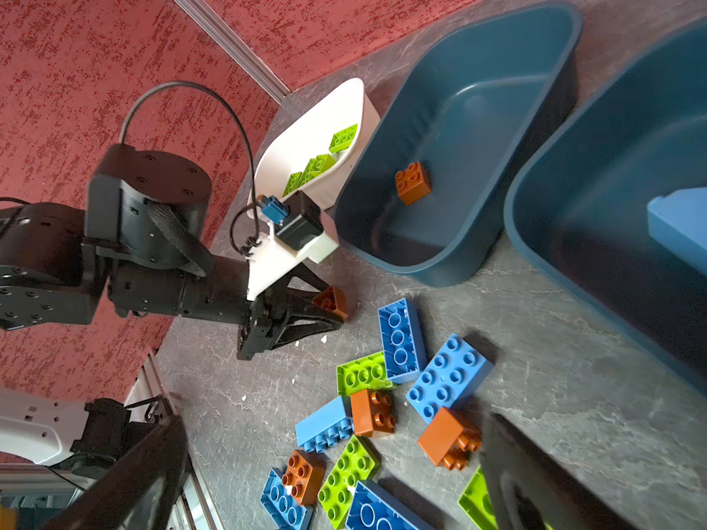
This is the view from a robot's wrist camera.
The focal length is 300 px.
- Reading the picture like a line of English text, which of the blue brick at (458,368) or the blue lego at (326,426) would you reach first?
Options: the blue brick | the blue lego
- the blue lego
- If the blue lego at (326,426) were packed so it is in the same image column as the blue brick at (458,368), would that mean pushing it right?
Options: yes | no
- yes
